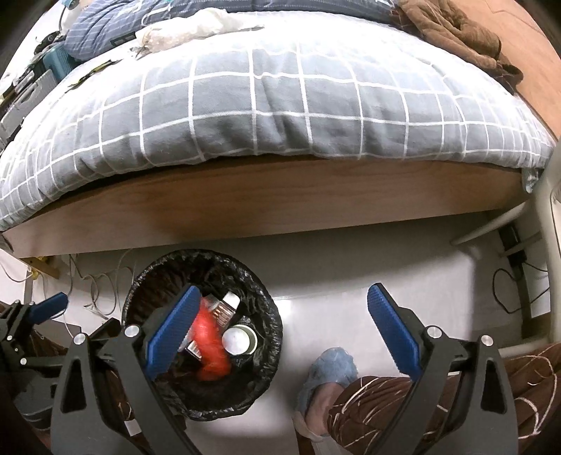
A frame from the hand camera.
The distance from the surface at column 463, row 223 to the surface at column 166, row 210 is 97 centimeters.
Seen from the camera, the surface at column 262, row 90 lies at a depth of 14 centimeters.
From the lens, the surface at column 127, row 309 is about 29 centimeters away.
